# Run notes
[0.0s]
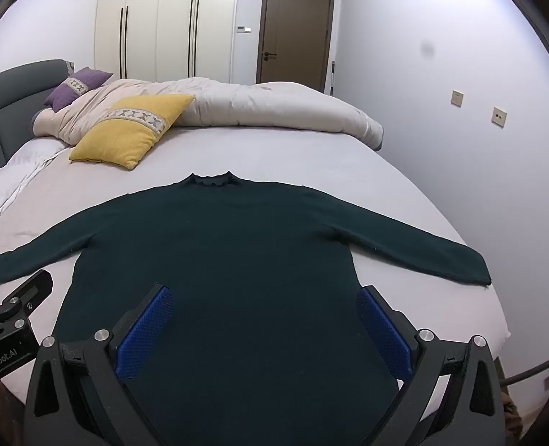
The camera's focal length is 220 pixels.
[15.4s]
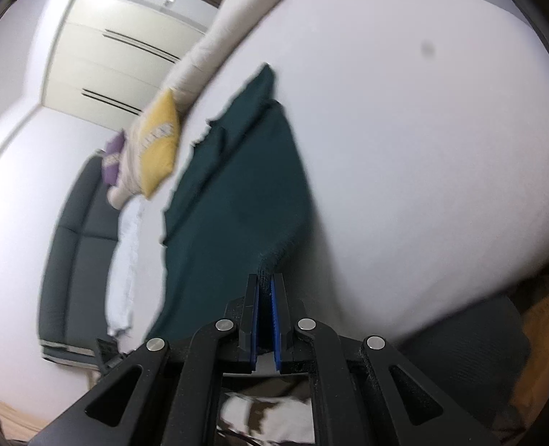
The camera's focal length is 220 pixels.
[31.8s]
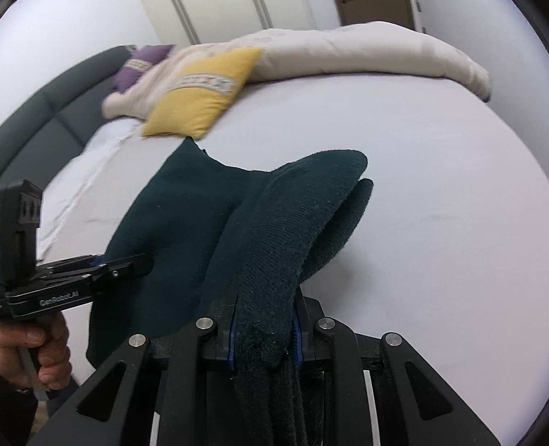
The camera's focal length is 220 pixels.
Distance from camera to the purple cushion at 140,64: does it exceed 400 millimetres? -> yes
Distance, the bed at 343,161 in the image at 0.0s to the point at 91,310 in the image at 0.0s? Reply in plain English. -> Roughly 791 millimetres.
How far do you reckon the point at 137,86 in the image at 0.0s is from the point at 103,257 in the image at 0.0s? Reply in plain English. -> Around 1128 millimetres, point to point.
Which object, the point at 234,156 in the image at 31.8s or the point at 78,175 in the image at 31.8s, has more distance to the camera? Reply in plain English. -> That would be the point at 78,175 in the image at 31.8s.
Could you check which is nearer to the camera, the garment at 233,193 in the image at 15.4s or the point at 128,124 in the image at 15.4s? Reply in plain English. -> Should be the garment at 233,193 in the image at 15.4s.
